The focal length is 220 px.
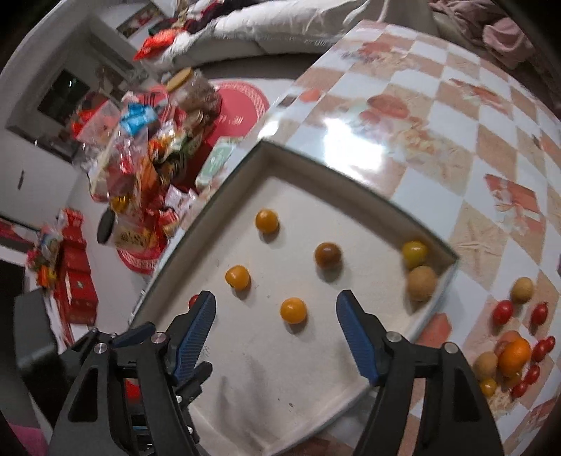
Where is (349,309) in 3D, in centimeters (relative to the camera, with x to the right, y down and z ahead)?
(3.6, 3.4, 9.6)

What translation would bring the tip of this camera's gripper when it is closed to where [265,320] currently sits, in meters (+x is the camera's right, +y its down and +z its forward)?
(-0.009, 0.035, 0.052)

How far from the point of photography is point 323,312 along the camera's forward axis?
16.7 centimetres

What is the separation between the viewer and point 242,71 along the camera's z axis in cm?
123.6

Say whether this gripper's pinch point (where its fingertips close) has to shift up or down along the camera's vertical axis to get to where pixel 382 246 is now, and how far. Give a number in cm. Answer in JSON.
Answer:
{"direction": "up", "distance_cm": 3.1}

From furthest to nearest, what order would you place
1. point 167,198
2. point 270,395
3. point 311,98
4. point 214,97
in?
point 214,97, point 167,198, point 311,98, point 270,395

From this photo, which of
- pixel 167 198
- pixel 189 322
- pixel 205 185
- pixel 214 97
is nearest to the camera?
pixel 189 322

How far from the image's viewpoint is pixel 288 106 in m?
0.248

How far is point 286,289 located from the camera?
0.183m

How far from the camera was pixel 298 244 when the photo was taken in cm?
19.1

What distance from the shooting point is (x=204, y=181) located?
0.453 meters

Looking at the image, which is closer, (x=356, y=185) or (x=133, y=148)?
(x=356, y=185)

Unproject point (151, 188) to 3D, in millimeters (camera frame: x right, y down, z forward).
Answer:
(-317, -129, 477)

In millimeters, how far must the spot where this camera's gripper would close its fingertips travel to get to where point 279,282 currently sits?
58

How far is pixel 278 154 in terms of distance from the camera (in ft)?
0.672

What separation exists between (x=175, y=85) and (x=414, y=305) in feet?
2.404

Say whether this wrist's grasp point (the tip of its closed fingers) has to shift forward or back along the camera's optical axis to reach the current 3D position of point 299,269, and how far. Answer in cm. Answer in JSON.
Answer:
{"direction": "forward", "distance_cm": 5.5}

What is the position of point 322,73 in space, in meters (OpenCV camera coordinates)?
(0.070, -0.245, 0.244)

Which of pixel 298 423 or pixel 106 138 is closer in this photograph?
pixel 298 423

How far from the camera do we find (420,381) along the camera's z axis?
4.79 inches

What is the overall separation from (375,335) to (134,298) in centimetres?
147.4

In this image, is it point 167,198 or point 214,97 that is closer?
point 167,198

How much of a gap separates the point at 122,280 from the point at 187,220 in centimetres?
143.0

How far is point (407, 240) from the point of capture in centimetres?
15.3

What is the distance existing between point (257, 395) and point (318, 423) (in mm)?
66

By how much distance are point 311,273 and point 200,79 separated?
2.245 feet

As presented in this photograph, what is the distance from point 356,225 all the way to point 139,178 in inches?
22.59
